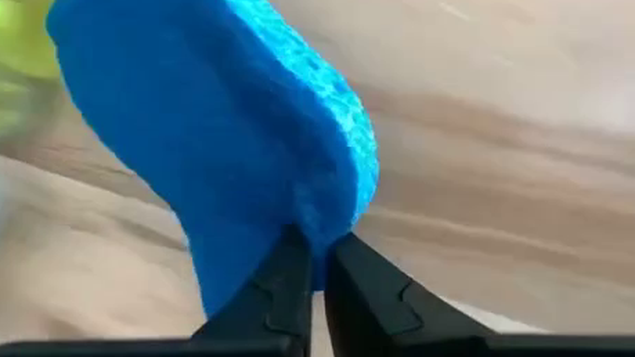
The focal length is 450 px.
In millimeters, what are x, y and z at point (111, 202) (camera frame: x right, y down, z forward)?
(-76, 9, 160)

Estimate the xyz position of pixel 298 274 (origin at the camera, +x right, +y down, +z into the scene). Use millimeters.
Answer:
(-4, 16, 77)

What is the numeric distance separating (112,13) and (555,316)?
5.46 inches

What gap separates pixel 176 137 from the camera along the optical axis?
0.366 feet

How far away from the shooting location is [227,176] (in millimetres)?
109

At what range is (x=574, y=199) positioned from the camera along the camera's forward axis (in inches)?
4.69

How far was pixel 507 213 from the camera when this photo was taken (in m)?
0.124

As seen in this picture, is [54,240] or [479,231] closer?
[479,231]

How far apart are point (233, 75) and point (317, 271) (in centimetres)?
4.6

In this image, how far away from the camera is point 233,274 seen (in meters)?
0.118

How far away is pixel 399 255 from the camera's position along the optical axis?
13.3cm

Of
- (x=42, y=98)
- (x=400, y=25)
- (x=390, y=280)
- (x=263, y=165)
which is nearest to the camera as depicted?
(x=390, y=280)

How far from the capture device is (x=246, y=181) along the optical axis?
0.107m

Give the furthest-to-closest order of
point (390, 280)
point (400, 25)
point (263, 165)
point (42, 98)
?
point (42, 98) → point (400, 25) → point (263, 165) → point (390, 280)

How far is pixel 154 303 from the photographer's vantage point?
0.160 metres

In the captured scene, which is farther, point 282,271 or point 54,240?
point 54,240

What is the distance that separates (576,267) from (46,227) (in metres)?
0.181

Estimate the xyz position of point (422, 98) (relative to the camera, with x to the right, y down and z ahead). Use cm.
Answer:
(2.8, -2.2, 12.6)

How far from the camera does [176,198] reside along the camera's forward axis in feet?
0.390

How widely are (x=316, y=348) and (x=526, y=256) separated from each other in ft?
0.221

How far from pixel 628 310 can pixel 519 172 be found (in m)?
0.043

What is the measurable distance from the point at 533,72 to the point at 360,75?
0.144 feet

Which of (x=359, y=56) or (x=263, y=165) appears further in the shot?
(x=359, y=56)
